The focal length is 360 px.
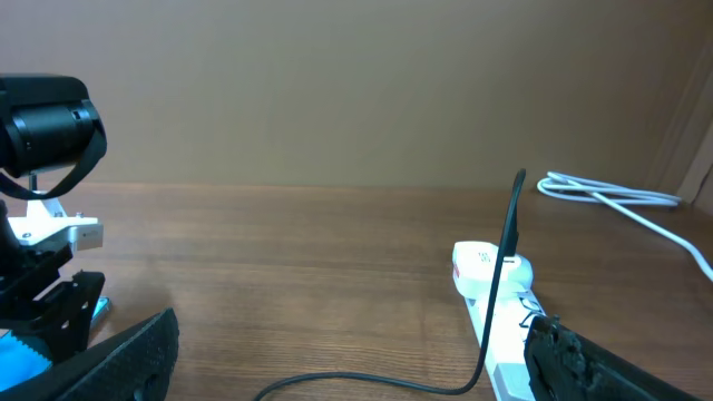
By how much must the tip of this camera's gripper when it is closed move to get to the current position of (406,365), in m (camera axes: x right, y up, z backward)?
(0.045, -0.105, -0.208)

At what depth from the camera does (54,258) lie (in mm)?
272

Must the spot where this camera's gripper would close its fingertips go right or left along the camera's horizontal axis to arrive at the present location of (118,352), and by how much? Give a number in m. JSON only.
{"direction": "left", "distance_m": 0.047}

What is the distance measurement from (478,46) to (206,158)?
18.90 inches

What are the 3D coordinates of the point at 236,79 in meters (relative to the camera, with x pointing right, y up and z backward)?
(-0.184, 0.190, -0.570)

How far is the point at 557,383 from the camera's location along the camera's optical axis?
82mm

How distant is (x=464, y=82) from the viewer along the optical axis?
1.849 feet

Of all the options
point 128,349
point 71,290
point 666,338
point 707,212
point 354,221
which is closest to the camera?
point 128,349

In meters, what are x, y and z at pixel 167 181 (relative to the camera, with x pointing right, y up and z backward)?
(-0.335, 0.033, -0.650)

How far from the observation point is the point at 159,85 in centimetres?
57.6

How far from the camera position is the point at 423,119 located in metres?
0.591

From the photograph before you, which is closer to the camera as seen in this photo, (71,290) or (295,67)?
(71,290)

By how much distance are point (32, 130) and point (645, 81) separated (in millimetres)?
756

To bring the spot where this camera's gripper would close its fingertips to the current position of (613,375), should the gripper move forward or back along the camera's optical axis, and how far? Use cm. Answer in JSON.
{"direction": "back", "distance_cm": 3.0}

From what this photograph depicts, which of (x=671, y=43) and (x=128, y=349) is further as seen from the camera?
(x=671, y=43)

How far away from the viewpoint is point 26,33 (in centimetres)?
54.9

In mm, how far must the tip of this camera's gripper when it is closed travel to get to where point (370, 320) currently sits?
270

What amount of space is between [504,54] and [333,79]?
262 millimetres

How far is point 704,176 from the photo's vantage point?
0.586m

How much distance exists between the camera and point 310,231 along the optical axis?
50.3 cm

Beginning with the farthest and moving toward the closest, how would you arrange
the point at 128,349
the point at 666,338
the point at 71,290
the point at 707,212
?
the point at 707,212 > the point at 666,338 > the point at 71,290 > the point at 128,349

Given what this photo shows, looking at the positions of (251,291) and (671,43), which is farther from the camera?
(671,43)

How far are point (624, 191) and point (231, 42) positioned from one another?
2.244ft

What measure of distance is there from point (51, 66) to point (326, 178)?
1.546 ft

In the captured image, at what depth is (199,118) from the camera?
59.9 centimetres

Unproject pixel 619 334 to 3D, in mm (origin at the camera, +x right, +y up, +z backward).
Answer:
(251, -127, -337)

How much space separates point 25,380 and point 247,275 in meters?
0.197
